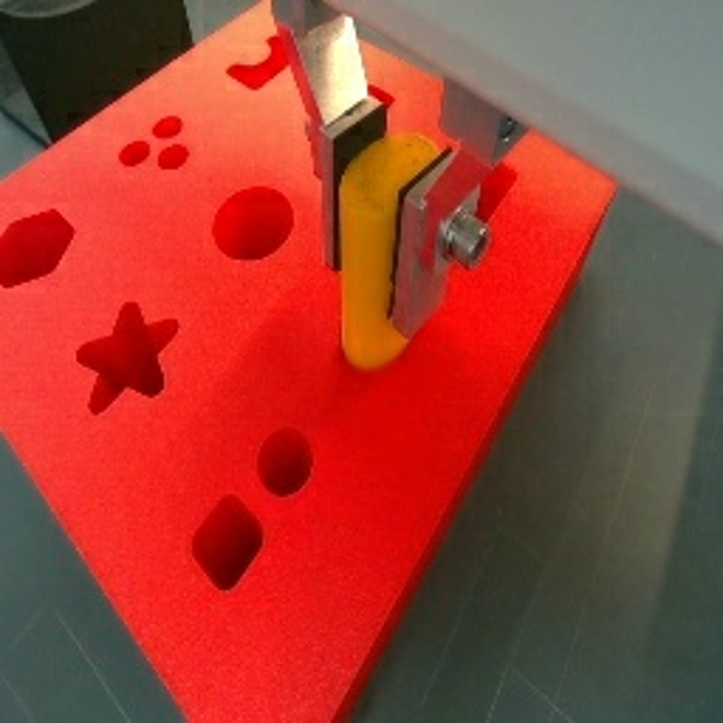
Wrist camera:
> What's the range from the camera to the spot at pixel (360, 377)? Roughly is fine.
Approximately 16 cm
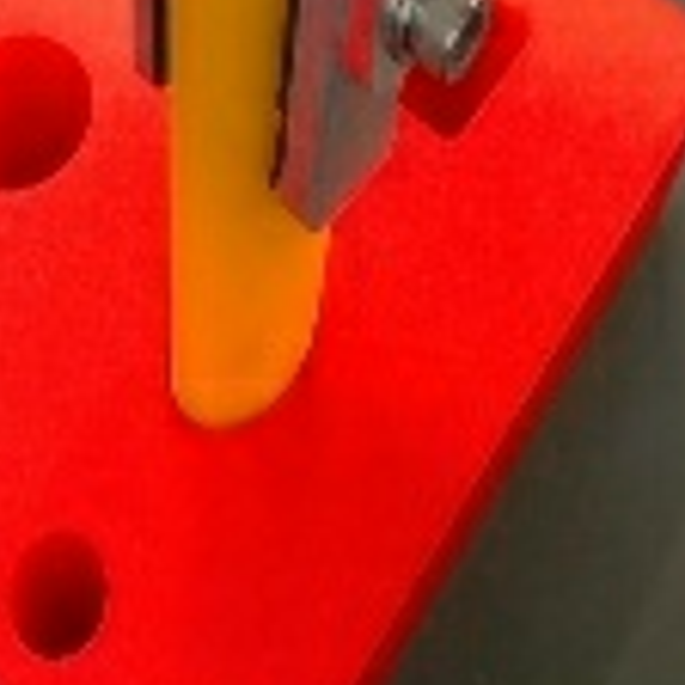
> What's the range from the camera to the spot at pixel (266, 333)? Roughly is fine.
Approximately 17 cm
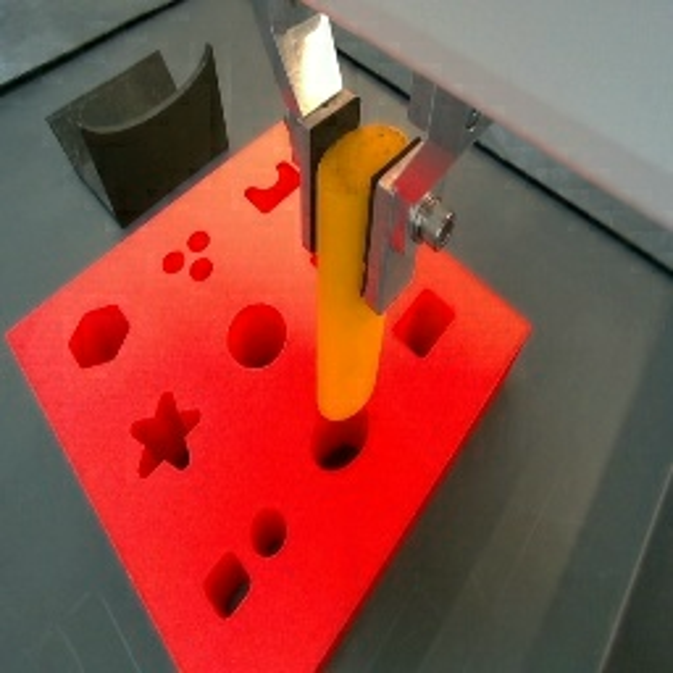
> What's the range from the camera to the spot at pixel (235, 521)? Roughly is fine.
Approximately 20 cm
